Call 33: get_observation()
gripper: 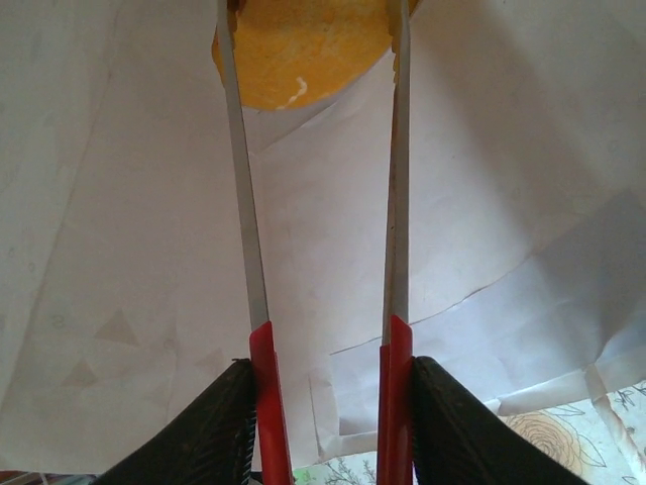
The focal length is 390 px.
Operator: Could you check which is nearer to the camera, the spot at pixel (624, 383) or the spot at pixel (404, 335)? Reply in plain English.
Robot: The spot at pixel (404, 335) is nearer the lens.
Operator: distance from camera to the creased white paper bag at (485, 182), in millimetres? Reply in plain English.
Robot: I'd say 213 millimeters.
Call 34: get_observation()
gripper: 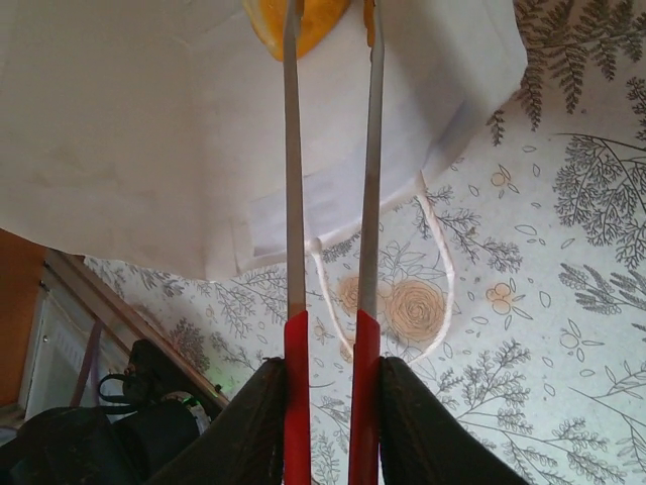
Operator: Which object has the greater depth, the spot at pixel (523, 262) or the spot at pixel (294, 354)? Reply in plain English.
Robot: The spot at pixel (523, 262), I'd say.
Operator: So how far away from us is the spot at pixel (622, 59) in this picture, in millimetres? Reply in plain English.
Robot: Its depth is about 188 millimeters.
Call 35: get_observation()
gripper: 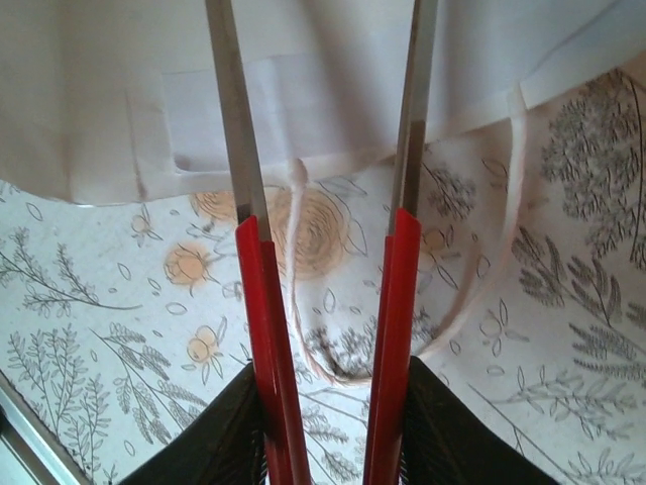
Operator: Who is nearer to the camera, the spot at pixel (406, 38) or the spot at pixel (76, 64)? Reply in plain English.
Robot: The spot at pixel (406, 38) sits closer.
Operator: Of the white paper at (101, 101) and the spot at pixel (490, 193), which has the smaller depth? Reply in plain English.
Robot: That's the spot at pixel (490, 193).
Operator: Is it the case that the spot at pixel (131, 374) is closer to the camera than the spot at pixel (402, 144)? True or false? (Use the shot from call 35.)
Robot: false
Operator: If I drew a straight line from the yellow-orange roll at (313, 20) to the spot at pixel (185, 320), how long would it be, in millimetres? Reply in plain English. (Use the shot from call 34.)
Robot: The distance is about 277 millimeters.
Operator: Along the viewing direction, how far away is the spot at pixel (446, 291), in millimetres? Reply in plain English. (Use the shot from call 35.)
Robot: I'd estimate 157 millimeters.
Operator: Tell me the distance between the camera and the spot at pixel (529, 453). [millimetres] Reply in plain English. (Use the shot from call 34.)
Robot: I'd estimate 218 millimeters.
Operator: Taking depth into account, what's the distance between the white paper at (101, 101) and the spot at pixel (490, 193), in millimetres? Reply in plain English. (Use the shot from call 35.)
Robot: It comes to 173 millimeters.
